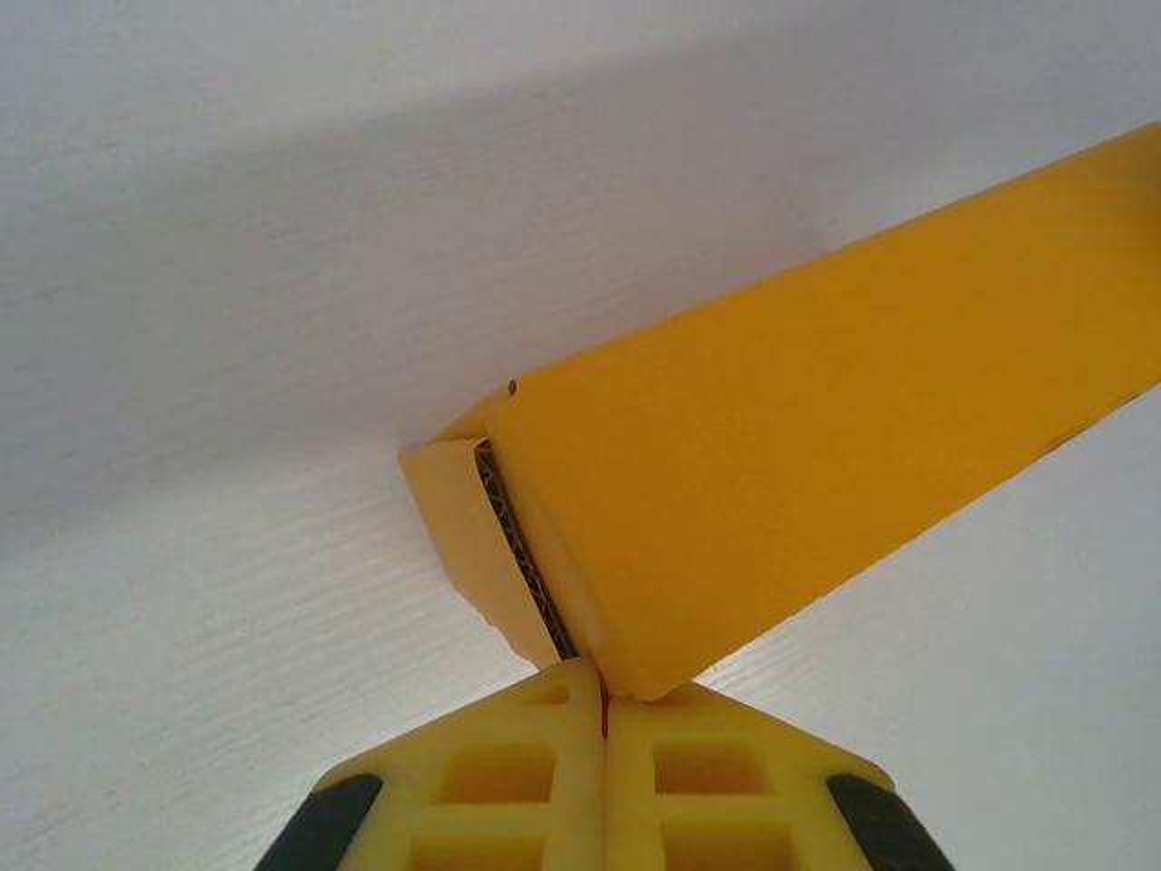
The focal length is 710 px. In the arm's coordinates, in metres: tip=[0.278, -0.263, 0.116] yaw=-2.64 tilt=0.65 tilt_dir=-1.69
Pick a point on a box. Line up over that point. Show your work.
Box: at (817, 436)
Where the gripper would land: (475, 617)
Offset right in the picture ≈ 0.025 m
Offset up in the picture ≈ 0.034 m
Picture right, in the arm's axes = (cos(yaw), sin(yaw)) = (cos(-2.64), sin(-2.64)) = (-0.877, -0.481)
Picture up, in the arm's axes = (-sin(yaw), cos(yaw)) = (0.481, -0.877)
Move = offset right * picture right + offset up * picture up = 0.025 * (-0.877, -0.481) + 0.034 * (0.481, -0.877) = (-0.006, -0.042) m
Goal = tip + move = (0.278, -0.263) + (-0.006, -0.042) = (0.272, -0.305) m
Length of the move = sqrt((-0.006)^2 + (-0.042)^2) = 0.042 m
Lined up to begin with (within 0.02 m)? 0.042 >= 0.02, so no
